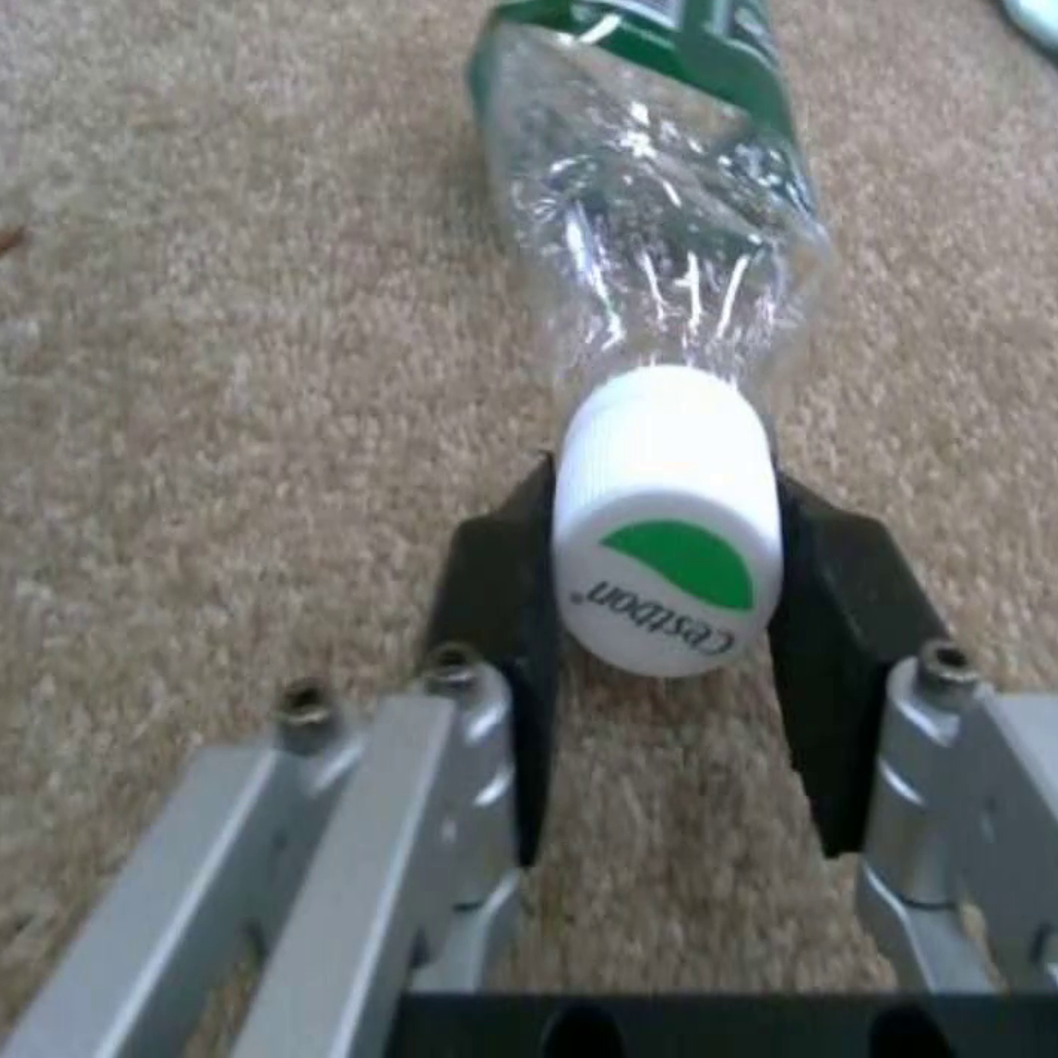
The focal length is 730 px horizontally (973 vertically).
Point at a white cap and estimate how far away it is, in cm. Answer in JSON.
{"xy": [668, 511], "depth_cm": 9.9}
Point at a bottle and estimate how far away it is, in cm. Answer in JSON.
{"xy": [653, 195], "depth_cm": 12.8}
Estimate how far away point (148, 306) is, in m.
0.146
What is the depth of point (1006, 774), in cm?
6.7
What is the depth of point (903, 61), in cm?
30.5
